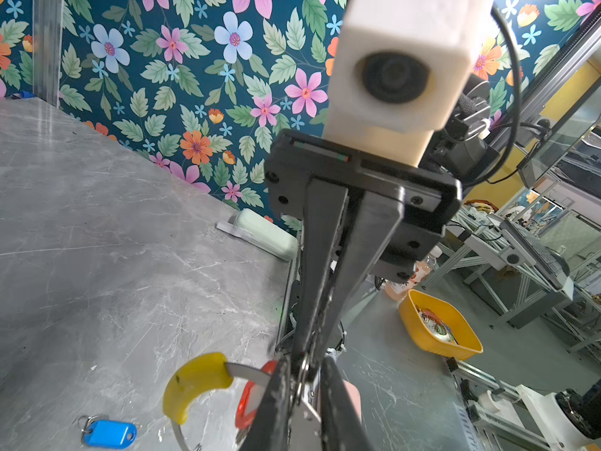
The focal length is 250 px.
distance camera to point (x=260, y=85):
62.1cm
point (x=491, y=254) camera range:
67.3cm
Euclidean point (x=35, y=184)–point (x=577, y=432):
130.6cm
